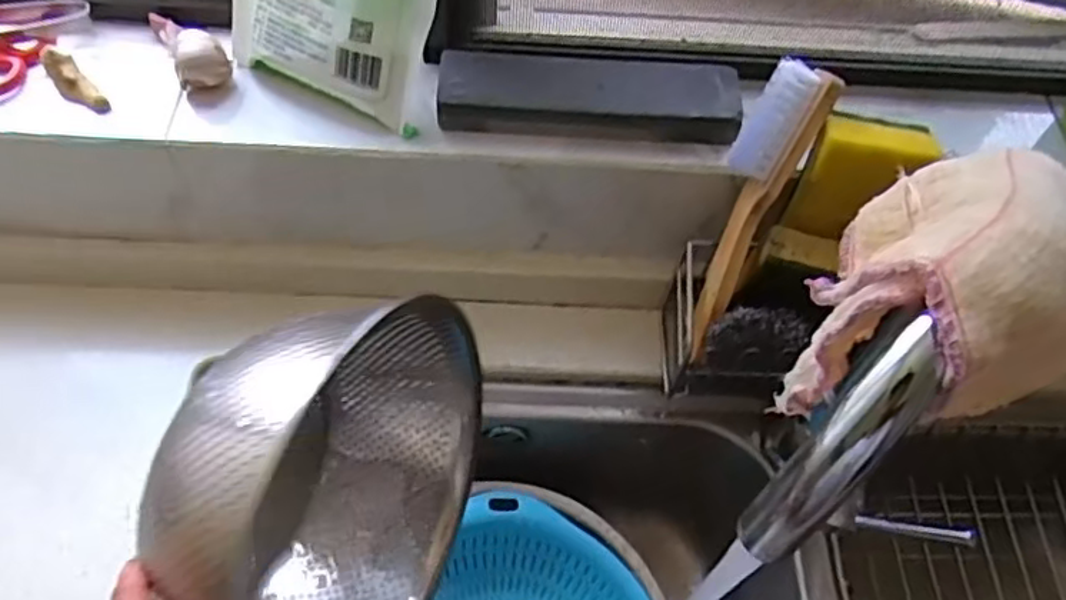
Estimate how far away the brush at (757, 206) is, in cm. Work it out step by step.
Edge pixels: (837, 76), (689, 362)
Physical size across the view ≈ 20.0 cm
Size in pixels = sqrt((837 - 689)^2 + (362 - 76)^2) = 322 px
Focal length ≈ 790 px
Distance from the camera = focal length * physical size / size in pixels = 790 * 20.0 / 322 = 49.1 cm
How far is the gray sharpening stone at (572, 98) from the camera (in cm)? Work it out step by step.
Edge pixels: (437, 90), (741, 106)
Physical size across the view ≈ 19.4 cm
Size in pixels = sqrt((741 - 437)^2 + (106 - 90)^2) = 304 px
Distance from the camera = focal length * physical size / size in pixels = 790 * 19.4 / 304 = 50.4 cm
